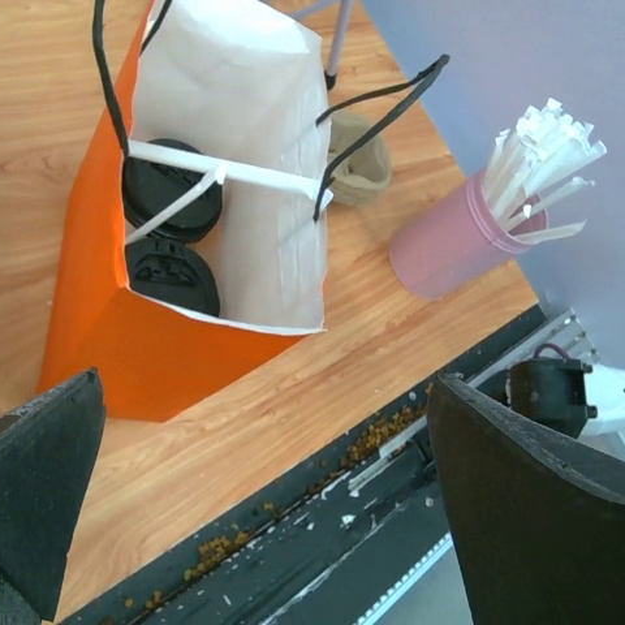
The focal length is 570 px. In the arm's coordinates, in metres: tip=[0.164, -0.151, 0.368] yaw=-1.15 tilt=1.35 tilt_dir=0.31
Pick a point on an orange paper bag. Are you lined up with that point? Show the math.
Orange paper bag: pixel (224, 94)
Going straight down, the gripper lands at: (62, 509)
Offset right in the image ≈ 0.043 m
Offset up in the image ≈ 0.275 m
Image right, in the arm's axes = (cos(yaw), sin(yaw)) = (cos(-1.15), sin(-1.15)) = (0.408, -0.913)
Image up, in the arm's axes = (-sin(yaw), cos(yaw)) = (0.913, 0.408)
Move = offset right · image right + offset up · image up = 0.043 · (0.408, -0.913) + 0.275 · (0.913, 0.408) = (0.269, 0.073) m
Target = tip + move = (0.164, -0.151) + (0.269, 0.073) = (0.433, -0.078) m
Length of the move = √(0.269² + 0.073²) = 0.279 m
Lined up (within 0.02 m)? 0.279 ≥ 0.02, so no
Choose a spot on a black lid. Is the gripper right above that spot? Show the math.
Black lid: pixel (155, 182)
Going straight down, the gripper lands at: (62, 509)
Offset right in the image ≈ 0.013 m
Offset up in the image ≈ 0.225 m
Image right, in the arm's axes = (cos(yaw), sin(yaw)) = (cos(-1.15), sin(-1.15)) = (0.408, -0.913)
Image up, in the arm's axes = (-sin(yaw), cos(yaw)) = (0.913, 0.408)
Move = offset right · image right + offset up · image up = 0.013 · (0.408, -0.913) + 0.225 · (0.913, 0.408) = (0.211, 0.080) m
Target = tip + move = (0.164, -0.151) + (0.211, 0.080) = (0.375, -0.071) m
Length of the move = √(0.211² + 0.080²) = 0.226 m
Lined up (within 0.02 m)? 0.226 ≥ 0.02, so no
